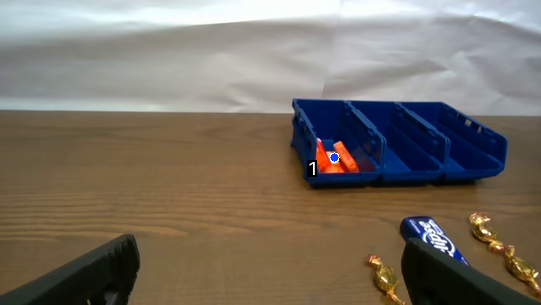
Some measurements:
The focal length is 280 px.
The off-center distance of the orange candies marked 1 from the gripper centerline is 4 in right.
